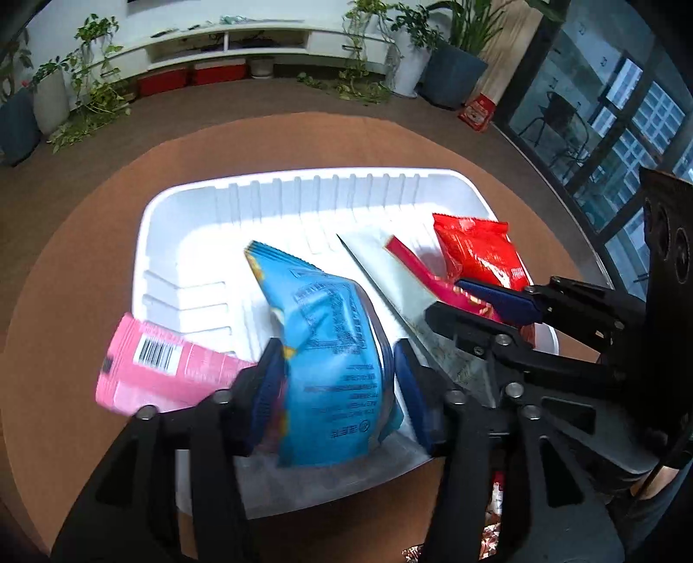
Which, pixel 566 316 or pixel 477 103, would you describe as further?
pixel 477 103

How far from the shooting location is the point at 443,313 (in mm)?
128

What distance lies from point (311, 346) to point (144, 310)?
9.3cm

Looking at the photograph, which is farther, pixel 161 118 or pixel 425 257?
pixel 161 118

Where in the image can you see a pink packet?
(173, 364)

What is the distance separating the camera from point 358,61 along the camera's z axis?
4.696 feet

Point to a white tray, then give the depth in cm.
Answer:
(303, 195), 19.3 cm

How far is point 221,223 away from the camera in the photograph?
183 mm

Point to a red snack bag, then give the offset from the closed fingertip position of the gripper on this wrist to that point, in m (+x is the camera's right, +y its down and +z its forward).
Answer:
[477, 251], offset (0.088, -0.055, 0.022)

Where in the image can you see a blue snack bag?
(334, 347)

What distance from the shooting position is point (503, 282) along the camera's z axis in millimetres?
144

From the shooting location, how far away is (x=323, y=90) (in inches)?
59.00

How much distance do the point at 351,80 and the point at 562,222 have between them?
1956 mm

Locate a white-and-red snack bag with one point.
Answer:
(403, 277)

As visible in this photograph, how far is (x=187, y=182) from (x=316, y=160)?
126mm

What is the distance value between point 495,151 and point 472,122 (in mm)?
349

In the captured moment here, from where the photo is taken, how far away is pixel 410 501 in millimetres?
116

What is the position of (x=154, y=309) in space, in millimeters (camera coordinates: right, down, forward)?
(-101, 14, 122)

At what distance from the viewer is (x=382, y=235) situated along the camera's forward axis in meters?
0.205

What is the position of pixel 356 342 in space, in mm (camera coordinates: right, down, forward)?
(7, 23, 103)

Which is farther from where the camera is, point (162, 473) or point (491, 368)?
point (491, 368)

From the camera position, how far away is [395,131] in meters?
0.311
